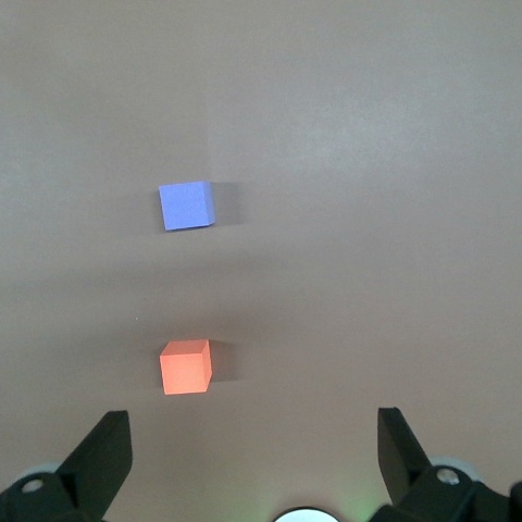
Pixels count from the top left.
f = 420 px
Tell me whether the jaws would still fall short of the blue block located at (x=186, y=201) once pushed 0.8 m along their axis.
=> no
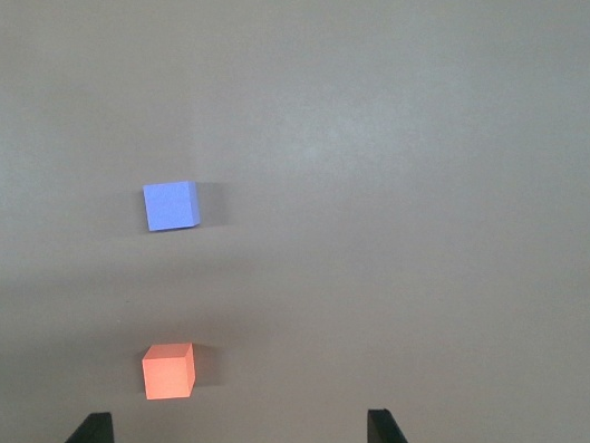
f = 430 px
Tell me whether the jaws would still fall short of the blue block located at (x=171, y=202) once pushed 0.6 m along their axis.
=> no
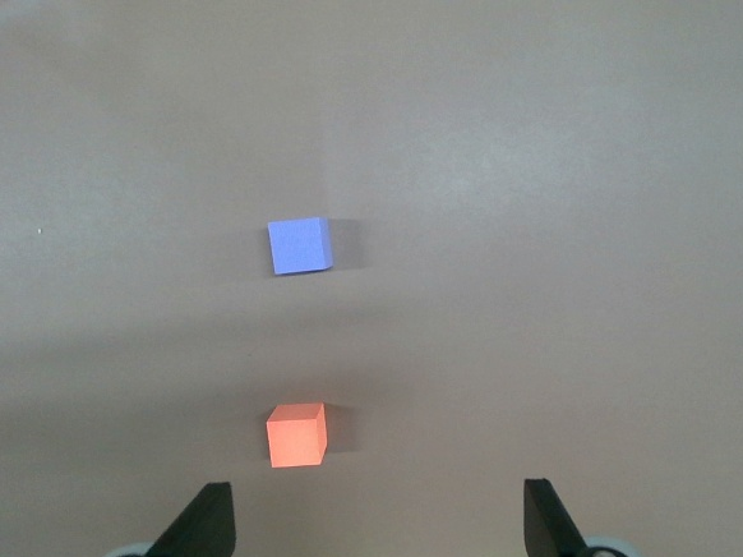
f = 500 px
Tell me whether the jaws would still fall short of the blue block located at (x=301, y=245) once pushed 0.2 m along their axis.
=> yes
